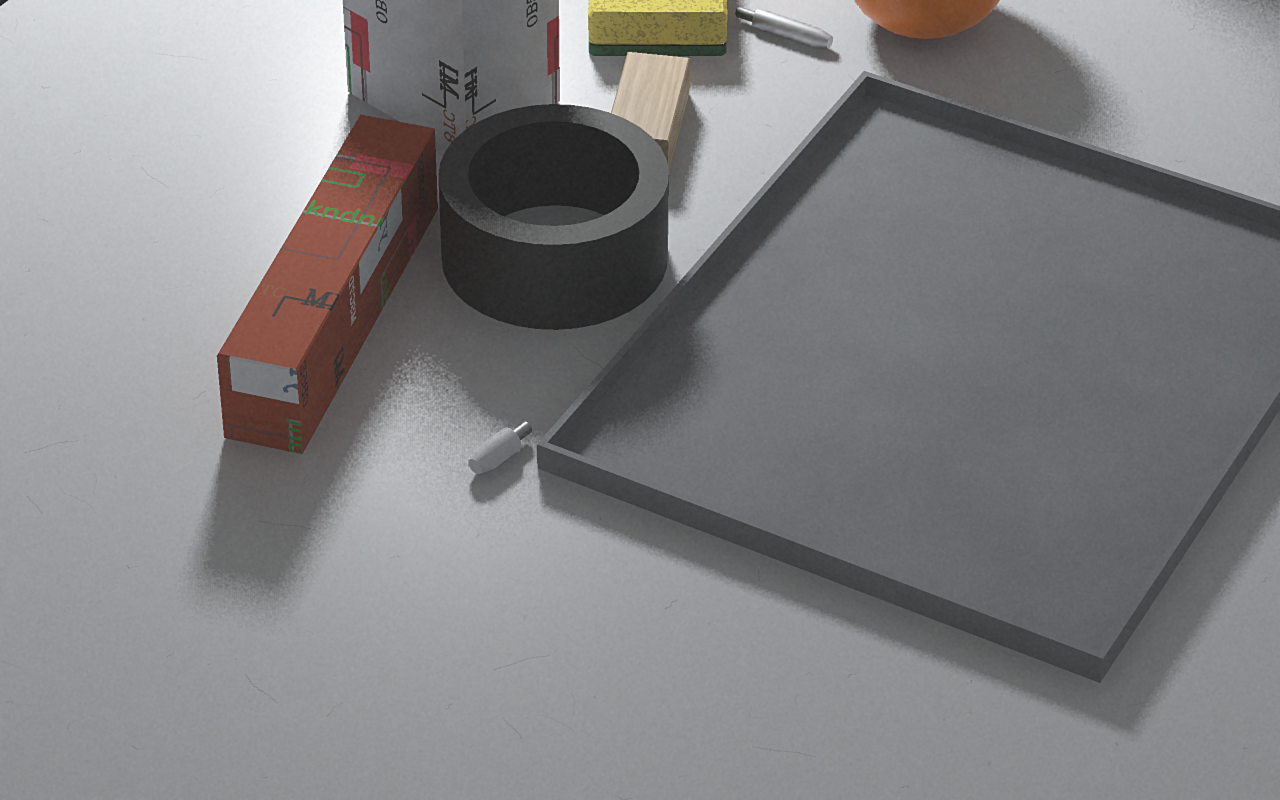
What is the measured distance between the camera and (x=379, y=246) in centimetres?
166.0

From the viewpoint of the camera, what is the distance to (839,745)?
1.484 meters

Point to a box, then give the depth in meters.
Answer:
[328, 285], 1.622 meters

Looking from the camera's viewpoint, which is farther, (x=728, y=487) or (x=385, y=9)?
(x=385, y=9)

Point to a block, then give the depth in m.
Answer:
(654, 96), 1.770 m

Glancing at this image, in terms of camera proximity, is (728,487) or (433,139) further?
(433,139)

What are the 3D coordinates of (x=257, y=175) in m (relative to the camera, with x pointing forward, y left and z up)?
(1.758, 0.177, 0.104)

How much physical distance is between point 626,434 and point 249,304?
0.169m

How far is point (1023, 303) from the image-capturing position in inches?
66.35

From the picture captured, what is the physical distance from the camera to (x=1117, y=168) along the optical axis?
175.3 cm

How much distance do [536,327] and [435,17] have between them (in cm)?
15.9

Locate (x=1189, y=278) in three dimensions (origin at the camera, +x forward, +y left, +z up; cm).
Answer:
(169.9, -24.6, 5.4)

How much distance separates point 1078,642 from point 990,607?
39 mm

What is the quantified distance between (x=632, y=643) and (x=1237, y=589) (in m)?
0.249

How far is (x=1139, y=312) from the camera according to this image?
1681 millimetres

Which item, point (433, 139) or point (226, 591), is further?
point (433, 139)

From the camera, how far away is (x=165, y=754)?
4.850 feet

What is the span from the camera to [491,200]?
1.723 m

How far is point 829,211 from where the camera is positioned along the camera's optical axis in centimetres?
173.4
